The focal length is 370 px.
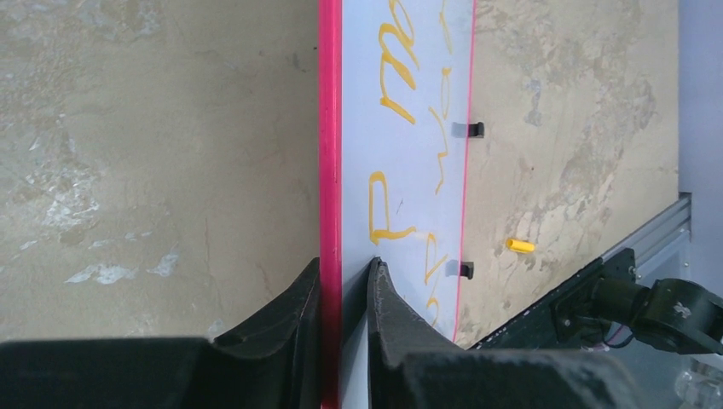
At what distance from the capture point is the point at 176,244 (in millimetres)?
282

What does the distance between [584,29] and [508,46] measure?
0.14 metres

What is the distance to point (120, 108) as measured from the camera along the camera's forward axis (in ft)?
0.83

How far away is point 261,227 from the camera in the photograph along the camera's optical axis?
311mm

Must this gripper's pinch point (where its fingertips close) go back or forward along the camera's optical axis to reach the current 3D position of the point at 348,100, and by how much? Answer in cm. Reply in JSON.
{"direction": "back", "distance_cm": 3.4}

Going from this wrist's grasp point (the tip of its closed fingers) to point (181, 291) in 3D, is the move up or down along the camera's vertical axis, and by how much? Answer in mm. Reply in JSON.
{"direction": "down", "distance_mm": 43}

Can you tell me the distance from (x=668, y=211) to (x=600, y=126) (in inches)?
10.63

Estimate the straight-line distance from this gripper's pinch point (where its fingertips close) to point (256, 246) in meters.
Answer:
0.18

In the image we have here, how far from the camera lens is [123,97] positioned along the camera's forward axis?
0.25 m

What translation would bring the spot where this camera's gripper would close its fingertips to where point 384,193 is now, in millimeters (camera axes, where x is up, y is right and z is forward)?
(30, 15, 2)

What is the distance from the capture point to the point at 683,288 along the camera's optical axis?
44.7cm

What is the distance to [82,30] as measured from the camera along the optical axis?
9.30 inches

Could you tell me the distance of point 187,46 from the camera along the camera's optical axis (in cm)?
26.5

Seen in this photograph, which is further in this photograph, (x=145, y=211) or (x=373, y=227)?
(x=145, y=211)

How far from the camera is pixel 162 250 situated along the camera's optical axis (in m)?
0.28

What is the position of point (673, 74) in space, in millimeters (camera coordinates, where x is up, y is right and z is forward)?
(217, 499, 589)

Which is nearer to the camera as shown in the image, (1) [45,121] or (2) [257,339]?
(2) [257,339]

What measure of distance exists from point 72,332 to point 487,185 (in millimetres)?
407

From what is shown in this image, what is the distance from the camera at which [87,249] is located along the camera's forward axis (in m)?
0.26

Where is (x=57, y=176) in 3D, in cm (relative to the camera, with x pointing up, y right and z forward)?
(2.1, -20.7, 24.2)

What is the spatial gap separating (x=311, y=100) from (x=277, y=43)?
5.2cm

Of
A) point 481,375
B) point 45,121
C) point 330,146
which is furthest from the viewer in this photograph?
point 45,121

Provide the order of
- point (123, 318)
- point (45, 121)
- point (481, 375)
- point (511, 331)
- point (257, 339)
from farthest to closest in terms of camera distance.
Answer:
1. point (511, 331)
2. point (123, 318)
3. point (45, 121)
4. point (257, 339)
5. point (481, 375)

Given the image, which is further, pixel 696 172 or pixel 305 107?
pixel 696 172

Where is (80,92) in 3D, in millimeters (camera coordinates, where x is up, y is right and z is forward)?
(77, -190, 240)

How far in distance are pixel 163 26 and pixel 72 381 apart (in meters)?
0.29

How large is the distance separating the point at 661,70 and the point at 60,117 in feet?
2.48
